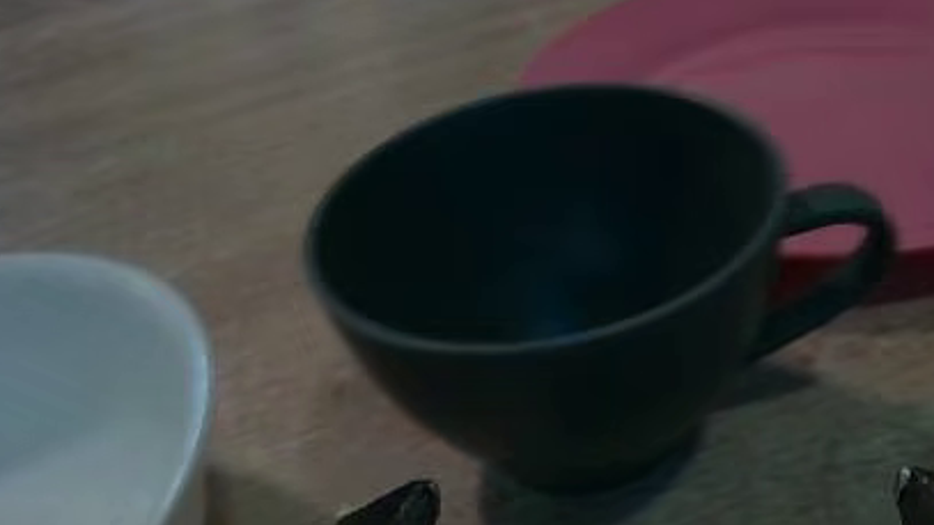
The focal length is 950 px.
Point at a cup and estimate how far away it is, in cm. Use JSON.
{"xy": [545, 264], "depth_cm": 23.0}
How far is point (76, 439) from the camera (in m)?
0.224
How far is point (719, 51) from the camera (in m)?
0.368
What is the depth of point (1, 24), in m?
0.520
